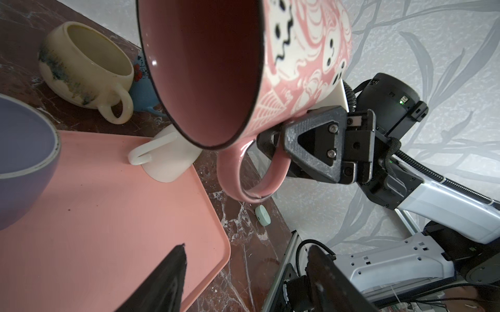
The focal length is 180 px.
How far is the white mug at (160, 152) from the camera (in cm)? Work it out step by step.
Actual size ~ 7.8 cm
Endpoints: (148, 142), (184, 171)
Size in pixels = sqrt((184 - 148)**2 + (171 - 142)**2) = 46 px
Distance = focal length * actual size / size in pixels = 180 * 7.8 / 46 = 30.5 cm
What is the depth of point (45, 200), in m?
0.191
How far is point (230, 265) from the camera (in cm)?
35.8
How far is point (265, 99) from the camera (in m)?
0.067
